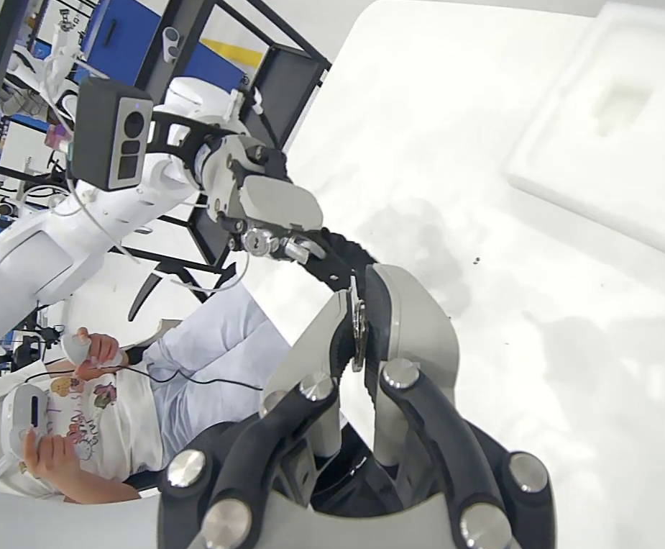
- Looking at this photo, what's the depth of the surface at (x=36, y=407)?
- about 735 millimetres
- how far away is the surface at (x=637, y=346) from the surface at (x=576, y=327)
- about 55 millimetres
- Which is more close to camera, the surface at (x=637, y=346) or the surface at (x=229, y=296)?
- the surface at (x=637, y=346)
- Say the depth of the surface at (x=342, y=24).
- about 1654 millimetres
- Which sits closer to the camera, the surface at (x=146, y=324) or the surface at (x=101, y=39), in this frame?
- the surface at (x=101, y=39)
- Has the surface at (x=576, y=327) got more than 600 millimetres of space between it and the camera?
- no
